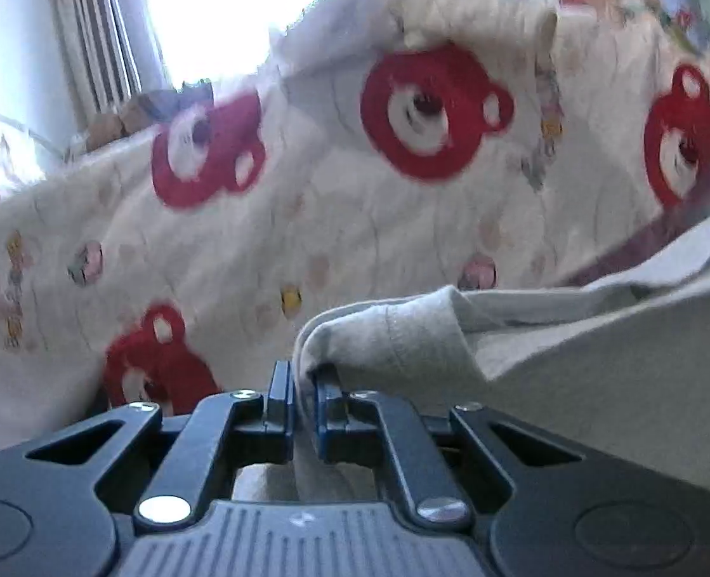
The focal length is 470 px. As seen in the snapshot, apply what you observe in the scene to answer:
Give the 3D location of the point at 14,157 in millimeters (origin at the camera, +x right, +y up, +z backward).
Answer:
(-1280, 496, -1425)

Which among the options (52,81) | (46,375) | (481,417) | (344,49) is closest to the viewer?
(481,417)

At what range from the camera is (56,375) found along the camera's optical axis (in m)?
0.449

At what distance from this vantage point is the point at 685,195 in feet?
2.130

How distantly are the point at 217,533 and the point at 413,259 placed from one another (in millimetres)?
663

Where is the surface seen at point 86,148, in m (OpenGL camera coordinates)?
(-0.841, 0.442, -1.291)

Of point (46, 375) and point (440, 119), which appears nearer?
point (46, 375)

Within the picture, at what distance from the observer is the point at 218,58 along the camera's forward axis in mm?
2376

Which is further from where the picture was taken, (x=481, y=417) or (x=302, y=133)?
(x=302, y=133)

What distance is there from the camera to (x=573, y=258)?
2.304 ft

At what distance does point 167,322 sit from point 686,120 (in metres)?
0.931

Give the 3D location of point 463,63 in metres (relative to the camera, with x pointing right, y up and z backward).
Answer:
(0.179, 0.349, -0.680)

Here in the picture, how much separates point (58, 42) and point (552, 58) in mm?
2794

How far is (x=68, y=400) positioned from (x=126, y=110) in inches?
47.53

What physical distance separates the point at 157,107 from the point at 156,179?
0.764m

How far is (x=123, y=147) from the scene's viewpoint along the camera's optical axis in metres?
0.728

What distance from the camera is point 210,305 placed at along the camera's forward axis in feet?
2.311

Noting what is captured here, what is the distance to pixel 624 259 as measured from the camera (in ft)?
2.245

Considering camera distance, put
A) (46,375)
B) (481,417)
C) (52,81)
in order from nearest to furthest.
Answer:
(481,417) → (46,375) → (52,81)

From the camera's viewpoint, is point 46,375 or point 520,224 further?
point 520,224

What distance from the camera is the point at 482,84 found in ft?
2.236

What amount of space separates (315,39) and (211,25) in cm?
216.9

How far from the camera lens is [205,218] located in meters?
0.702
